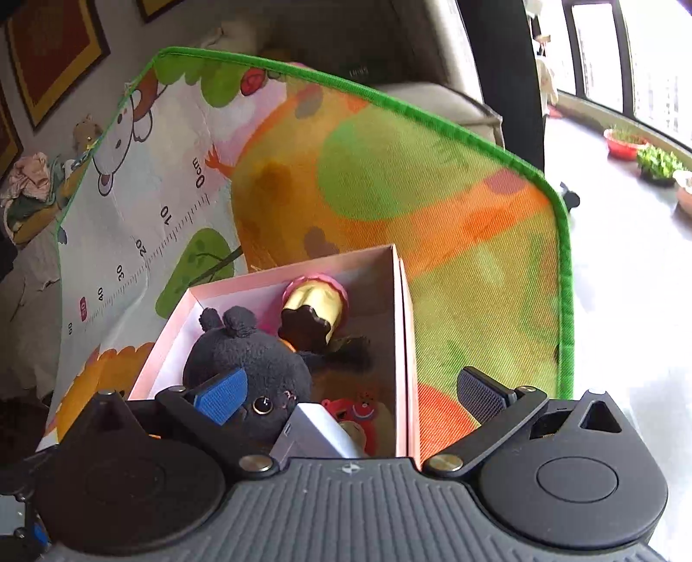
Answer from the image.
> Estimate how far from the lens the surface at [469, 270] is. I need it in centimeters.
24 centimeters
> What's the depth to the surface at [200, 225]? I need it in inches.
16 inches
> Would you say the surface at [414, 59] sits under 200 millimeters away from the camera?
no
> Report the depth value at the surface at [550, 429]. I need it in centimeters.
7 centimeters
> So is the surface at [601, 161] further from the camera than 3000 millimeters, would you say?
no
